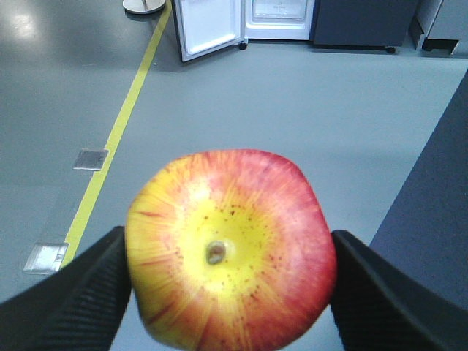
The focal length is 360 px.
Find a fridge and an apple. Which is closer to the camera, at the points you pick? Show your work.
Fridge: at (210, 25), depth ~ 184.1 cm
Apple: at (231, 256), depth ~ 10.3 cm
Comparison: 10.3 < 184.1
Answer: apple
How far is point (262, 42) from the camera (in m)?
2.092
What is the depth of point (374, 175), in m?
1.433
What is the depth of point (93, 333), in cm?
9.4
